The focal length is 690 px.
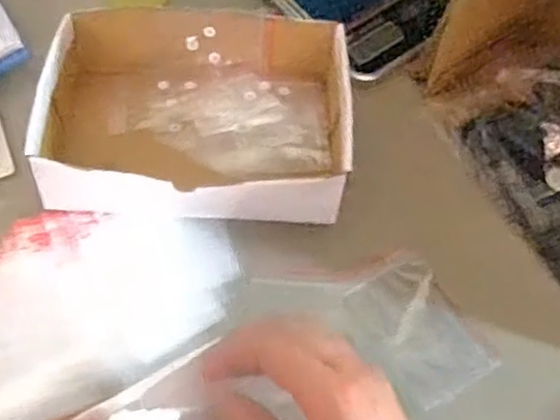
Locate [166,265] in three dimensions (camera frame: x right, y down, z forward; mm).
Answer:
(-87, 42, 521)

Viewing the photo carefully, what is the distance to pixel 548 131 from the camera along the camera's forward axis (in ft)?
1.79

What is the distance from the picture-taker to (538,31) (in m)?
0.59

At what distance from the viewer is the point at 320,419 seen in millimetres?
348

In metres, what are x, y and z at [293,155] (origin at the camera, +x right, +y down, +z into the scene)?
(0.010, -0.045, 0.568)

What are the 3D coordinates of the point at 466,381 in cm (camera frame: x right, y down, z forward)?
(13.0, 12.0, 51.4)

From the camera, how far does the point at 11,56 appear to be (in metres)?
0.58

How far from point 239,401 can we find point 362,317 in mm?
187

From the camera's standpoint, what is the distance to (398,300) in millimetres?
537

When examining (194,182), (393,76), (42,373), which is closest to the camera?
(42,373)

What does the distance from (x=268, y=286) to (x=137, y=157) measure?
0.15 m

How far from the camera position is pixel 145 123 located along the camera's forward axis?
57.4 centimetres

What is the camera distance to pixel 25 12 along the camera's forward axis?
62.3 centimetres

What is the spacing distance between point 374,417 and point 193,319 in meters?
0.20

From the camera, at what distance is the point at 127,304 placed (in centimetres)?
50.9

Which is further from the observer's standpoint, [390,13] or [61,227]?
[390,13]

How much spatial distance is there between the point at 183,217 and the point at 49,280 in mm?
112

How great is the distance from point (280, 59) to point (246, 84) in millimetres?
38

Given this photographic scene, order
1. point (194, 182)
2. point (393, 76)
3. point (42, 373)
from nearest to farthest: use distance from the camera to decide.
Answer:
1. point (42, 373)
2. point (194, 182)
3. point (393, 76)

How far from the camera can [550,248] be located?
55.8 cm

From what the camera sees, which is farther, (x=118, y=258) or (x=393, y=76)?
(x=393, y=76)

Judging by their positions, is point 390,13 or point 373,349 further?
point 390,13

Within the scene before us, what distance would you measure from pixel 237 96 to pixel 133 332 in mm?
218
